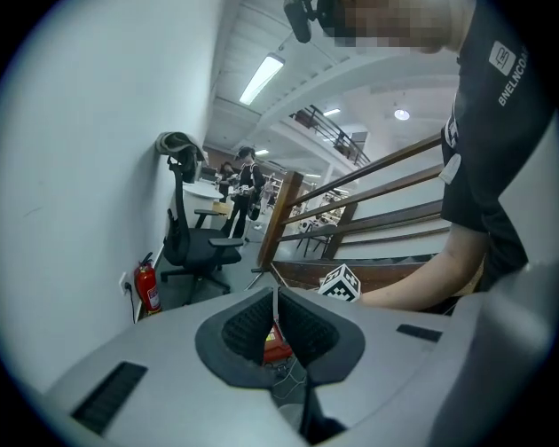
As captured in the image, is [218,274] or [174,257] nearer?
[174,257]

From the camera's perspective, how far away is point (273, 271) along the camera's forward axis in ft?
5.88

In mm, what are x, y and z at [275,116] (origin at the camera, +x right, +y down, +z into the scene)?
(-70, -2104, 2216)

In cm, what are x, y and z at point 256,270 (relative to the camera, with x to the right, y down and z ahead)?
(-30.5, 63.2, 173.6)

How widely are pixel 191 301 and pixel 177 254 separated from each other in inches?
20.39

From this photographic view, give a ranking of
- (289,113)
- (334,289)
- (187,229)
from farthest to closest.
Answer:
(289,113) → (187,229) → (334,289)

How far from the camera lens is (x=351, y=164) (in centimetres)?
428.3

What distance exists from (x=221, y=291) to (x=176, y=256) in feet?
2.13

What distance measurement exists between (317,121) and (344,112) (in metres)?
0.91

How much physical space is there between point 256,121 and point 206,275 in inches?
131.88

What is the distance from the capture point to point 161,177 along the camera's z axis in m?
0.88

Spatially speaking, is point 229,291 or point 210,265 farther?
point 229,291

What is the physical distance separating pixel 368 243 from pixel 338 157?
3.14 meters

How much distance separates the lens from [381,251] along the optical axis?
184.7cm

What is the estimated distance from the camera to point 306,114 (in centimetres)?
327.1

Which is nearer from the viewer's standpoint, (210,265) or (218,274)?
(210,265)

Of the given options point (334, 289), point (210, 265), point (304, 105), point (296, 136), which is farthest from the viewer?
point (296, 136)

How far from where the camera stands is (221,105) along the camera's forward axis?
2.20 metres

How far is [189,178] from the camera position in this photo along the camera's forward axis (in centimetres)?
71.1

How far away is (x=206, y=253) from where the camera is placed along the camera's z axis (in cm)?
93.8

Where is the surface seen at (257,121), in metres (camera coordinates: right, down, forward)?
(-0.511, -2.443, 2.732)

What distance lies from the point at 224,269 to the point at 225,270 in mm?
25

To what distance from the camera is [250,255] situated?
2065 mm
